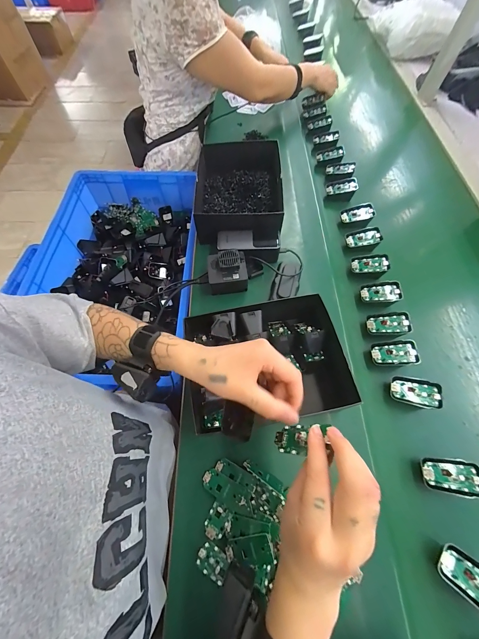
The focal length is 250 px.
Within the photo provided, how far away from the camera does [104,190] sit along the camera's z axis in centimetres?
80.0

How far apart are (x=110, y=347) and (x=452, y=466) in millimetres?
508

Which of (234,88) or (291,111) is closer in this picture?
(234,88)

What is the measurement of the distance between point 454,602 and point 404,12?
5.860ft

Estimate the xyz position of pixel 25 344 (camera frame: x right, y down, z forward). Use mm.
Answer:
(-198, 23, 218)

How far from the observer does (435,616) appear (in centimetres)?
34.2

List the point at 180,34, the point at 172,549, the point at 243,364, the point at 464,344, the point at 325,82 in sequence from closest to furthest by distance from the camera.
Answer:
1. the point at 243,364
2. the point at 172,549
3. the point at 464,344
4. the point at 180,34
5. the point at 325,82

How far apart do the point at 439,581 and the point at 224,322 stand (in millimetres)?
472

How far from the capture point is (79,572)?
0.169 metres

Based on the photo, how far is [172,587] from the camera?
0.326 metres

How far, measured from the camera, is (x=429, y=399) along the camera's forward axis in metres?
0.416

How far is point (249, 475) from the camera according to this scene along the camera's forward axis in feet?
1.213

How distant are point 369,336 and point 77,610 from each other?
19.86 inches

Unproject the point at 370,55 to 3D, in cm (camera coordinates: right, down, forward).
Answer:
(55.4, -113.2, 113.2)

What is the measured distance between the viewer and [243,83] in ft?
2.333

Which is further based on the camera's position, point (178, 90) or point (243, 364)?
point (178, 90)

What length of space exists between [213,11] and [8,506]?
910 millimetres

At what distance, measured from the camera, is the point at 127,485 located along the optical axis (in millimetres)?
222

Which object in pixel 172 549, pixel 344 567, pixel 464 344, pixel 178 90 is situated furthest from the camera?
pixel 178 90

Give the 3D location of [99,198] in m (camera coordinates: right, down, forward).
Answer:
(-0.471, -0.403, 0.815)

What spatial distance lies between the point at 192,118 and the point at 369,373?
2.888 feet

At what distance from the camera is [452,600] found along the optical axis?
34.7cm

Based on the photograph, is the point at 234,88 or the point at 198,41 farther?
the point at 234,88
